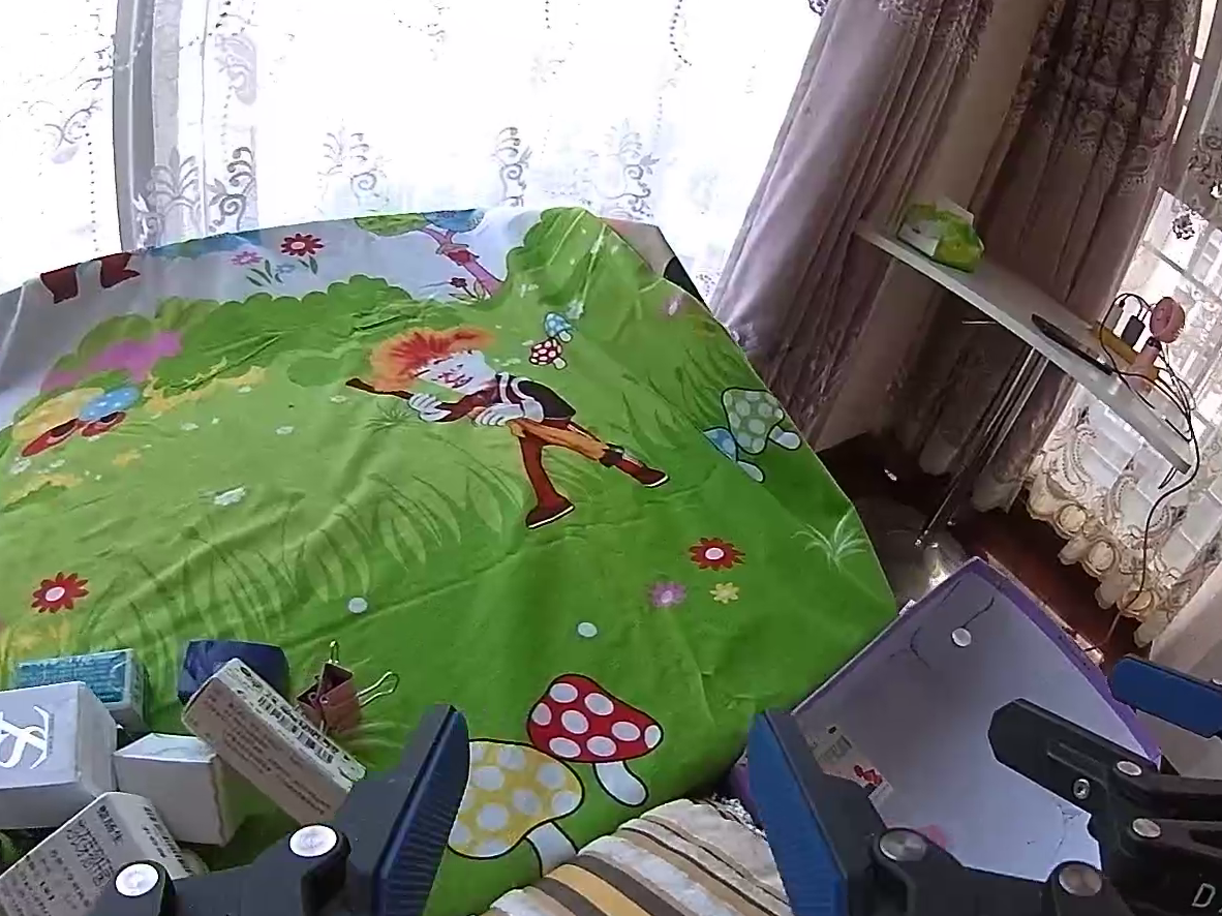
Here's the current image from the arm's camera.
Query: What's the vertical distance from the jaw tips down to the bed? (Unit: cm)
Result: 14.8
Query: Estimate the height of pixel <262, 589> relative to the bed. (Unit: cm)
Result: 0.0
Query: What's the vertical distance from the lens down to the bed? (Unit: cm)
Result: 26.2
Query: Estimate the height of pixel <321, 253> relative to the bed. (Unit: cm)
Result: 3.3
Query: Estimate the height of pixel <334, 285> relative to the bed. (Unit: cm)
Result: 1.6
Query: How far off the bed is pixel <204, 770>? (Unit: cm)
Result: 5.0
